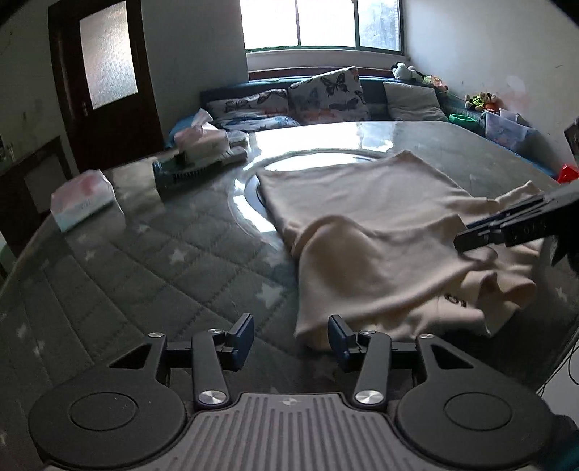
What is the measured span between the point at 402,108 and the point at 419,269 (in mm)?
2414

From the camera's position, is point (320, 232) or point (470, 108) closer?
point (320, 232)

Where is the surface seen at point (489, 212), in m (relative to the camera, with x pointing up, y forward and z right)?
(0.055, 0.279, 0.259)

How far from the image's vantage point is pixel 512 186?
14.57 inches

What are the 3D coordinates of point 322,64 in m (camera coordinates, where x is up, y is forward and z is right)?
(2.100, 2.390, 0.332)

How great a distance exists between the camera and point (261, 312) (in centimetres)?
21.0

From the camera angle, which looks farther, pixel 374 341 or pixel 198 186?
pixel 198 186

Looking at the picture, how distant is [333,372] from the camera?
0.166 metres

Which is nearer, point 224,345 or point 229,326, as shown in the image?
point 224,345

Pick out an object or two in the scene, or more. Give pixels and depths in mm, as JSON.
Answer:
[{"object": "tissue packs", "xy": [85, 205], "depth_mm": 355}]

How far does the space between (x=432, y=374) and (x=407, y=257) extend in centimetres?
19.0

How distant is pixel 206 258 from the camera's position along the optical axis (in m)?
0.266

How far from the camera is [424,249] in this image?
0.243 metres

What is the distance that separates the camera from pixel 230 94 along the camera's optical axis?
181.3 centimetres

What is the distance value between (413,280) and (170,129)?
2.345m

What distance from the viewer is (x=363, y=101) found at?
1936mm

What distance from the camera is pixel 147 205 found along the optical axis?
0.371 metres

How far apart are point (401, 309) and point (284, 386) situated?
0.336 ft
